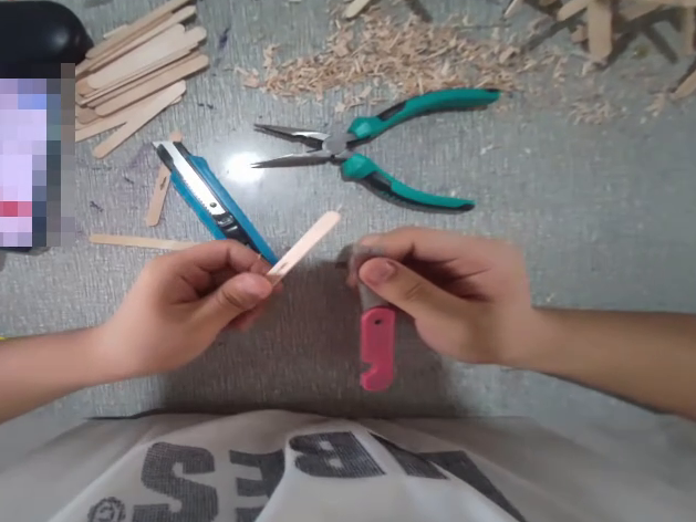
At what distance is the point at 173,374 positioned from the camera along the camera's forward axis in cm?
25.6

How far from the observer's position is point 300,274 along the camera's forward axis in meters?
0.267

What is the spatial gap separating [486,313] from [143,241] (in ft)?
0.710

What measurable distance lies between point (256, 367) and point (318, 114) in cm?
24.9

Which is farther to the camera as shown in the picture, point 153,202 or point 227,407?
point 227,407

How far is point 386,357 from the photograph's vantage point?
0.816ft

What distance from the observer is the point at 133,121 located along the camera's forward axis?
21.5cm

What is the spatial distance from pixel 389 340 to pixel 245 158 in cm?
18.5

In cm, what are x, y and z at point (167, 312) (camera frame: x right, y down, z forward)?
(-9.3, 3.7, 17.3)

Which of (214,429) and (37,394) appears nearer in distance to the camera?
(37,394)

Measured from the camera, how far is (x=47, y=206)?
206 millimetres

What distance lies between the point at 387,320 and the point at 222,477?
0.480ft

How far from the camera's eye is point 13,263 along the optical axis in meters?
0.207

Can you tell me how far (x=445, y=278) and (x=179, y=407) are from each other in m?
0.233

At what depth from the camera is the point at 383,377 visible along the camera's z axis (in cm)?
25.7

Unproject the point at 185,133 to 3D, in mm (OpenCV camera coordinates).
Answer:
(-111, -121, 230)

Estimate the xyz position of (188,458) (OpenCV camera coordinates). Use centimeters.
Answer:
(-8.8, 15.1, 18.9)

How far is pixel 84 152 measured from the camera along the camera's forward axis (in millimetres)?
212

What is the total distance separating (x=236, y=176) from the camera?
244mm

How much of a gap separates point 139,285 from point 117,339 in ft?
0.140

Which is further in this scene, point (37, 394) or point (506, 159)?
point (506, 159)
